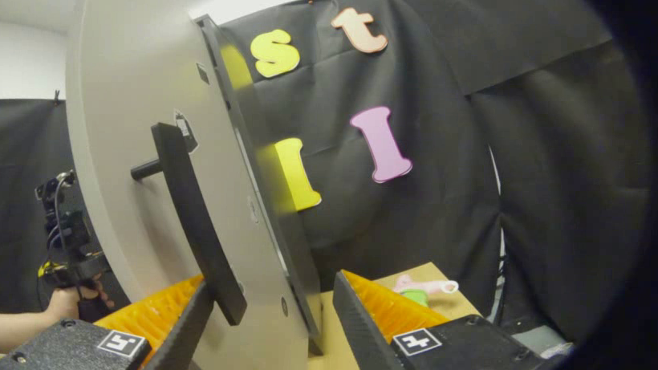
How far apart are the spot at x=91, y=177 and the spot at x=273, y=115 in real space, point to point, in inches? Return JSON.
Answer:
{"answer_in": 37.7}
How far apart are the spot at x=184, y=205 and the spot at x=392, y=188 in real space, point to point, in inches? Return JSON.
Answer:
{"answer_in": 34.1}
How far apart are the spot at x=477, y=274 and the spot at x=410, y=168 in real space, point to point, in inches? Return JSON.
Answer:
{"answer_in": 22.7}
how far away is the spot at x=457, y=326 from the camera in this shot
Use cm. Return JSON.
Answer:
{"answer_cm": 8.0}
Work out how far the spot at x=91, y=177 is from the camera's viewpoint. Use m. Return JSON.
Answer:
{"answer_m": 0.086}
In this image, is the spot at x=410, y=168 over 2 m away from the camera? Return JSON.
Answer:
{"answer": false}
